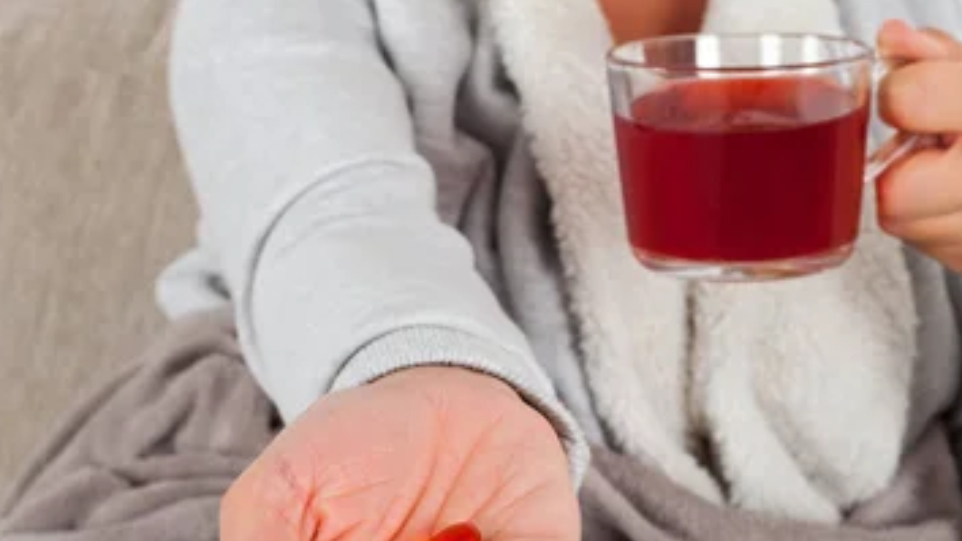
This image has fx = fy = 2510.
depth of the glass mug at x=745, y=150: 81 centimetres
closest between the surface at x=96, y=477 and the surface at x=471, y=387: The surface at x=471, y=387
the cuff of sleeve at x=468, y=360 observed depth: 83 centimetres
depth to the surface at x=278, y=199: 91 centimetres
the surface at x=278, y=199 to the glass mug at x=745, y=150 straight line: 20 centimetres
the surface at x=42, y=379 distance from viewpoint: 125 centimetres
